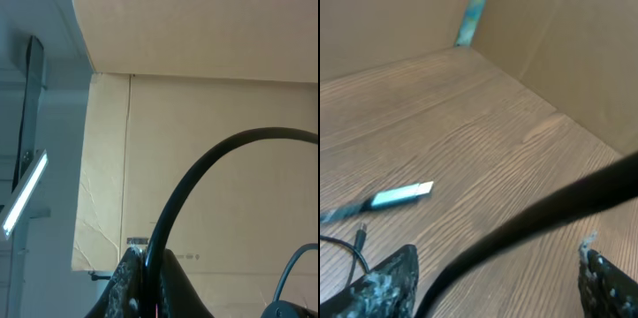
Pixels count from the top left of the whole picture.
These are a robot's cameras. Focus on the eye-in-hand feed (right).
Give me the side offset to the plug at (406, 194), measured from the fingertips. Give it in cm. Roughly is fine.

16 centimetres to the left

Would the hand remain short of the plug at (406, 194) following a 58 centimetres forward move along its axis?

no

